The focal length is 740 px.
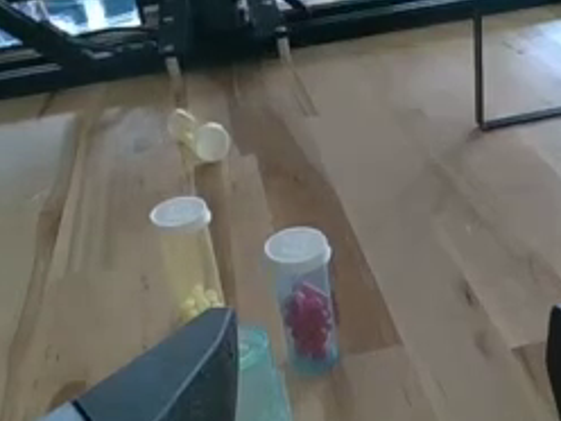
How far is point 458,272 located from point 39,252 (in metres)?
0.252

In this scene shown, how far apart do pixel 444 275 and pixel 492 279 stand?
2.5 cm

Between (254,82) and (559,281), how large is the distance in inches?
14.96

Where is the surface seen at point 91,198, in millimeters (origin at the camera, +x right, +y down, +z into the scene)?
(-128, -9, 512)

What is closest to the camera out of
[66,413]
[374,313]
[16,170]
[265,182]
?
[66,413]

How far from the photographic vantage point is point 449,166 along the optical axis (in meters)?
0.478

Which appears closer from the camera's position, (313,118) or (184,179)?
(184,179)

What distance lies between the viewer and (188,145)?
563 millimetres

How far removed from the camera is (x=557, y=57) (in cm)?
62.2

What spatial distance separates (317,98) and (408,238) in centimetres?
23.4

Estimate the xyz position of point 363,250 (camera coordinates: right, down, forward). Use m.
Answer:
(0.047, 0.022, 0.409)

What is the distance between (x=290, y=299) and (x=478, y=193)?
18.5 cm

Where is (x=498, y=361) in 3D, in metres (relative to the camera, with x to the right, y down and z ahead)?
(0.098, 0.067, 0.319)

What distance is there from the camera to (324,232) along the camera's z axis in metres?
0.431

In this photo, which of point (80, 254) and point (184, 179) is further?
point (184, 179)

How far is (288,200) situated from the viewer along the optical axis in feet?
1.540

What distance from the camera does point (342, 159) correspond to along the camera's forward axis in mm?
510

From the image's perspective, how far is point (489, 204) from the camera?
429 millimetres

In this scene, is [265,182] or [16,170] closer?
[265,182]

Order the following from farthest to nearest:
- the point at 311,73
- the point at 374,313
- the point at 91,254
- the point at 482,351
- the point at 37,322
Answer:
1. the point at 311,73
2. the point at 91,254
3. the point at 37,322
4. the point at 374,313
5. the point at 482,351

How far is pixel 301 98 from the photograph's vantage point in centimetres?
61.8

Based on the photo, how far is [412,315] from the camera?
1.162ft

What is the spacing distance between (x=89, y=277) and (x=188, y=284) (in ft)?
0.263
